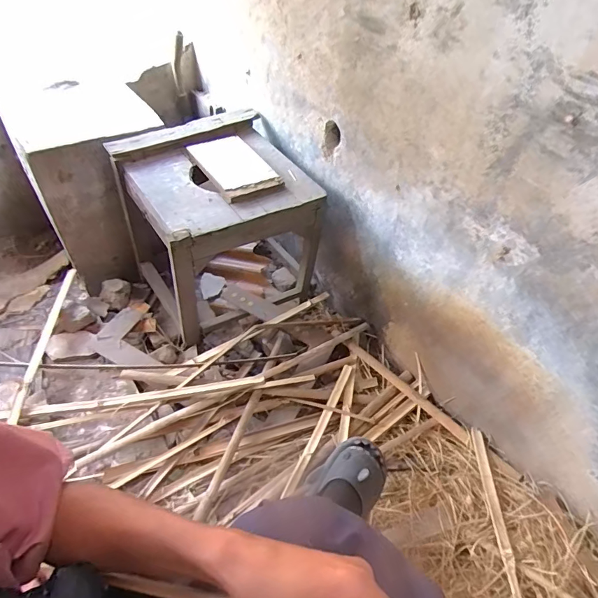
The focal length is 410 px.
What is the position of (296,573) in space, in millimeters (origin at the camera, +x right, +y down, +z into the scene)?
(-2, 187, 280)

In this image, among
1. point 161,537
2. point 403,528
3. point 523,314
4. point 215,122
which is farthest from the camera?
point 215,122

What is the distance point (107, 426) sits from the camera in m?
1.016

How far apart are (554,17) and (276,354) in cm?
88.1

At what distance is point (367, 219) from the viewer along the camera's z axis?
1052 mm

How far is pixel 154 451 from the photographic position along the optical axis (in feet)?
3.152

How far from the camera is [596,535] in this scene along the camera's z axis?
852mm

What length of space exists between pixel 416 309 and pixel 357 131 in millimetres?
452

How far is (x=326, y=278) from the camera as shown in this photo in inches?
51.96

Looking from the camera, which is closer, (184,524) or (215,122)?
(184,524)

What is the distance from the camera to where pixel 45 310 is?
1.233 metres

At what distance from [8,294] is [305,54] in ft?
3.679

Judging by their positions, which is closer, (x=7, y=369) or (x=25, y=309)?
(x=7, y=369)

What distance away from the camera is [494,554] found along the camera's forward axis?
2.745 feet

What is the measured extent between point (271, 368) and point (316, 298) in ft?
0.911

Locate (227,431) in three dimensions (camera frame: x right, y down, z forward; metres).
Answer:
(-0.175, 0.324, 1.008)

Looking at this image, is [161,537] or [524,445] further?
[524,445]

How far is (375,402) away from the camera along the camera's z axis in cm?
109.3

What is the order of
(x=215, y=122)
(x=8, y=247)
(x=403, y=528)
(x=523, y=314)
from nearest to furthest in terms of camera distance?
(x=523, y=314)
(x=403, y=528)
(x=215, y=122)
(x=8, y=247)

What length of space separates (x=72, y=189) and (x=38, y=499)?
0.962m

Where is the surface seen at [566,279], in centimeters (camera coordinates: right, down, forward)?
(45.2, -3.3, 70.5)

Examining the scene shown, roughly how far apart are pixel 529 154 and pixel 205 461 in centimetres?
90.0

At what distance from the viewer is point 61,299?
4.041ft
